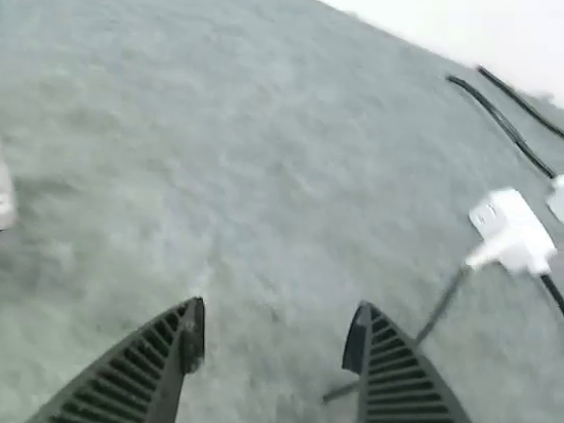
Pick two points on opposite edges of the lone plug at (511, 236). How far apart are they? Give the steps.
True size ≈ 5.3 cm
Edges: (508, 271), (516, 190)
Size in the image = sqrt((516 - 508)^2 + (271 - 190)^2) = 81 px
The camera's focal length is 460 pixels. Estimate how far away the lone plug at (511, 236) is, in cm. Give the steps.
Distance = focal length * true size / size in the image = 460 * 5.3 / 81 = 30.1 cm
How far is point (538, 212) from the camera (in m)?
0.33
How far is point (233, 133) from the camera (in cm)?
29.7
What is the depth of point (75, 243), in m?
0.24
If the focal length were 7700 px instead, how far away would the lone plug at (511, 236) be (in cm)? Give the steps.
Distance = focal length * true size / size in the image = 7700 * 5.3 / 81 = 503.8 cm
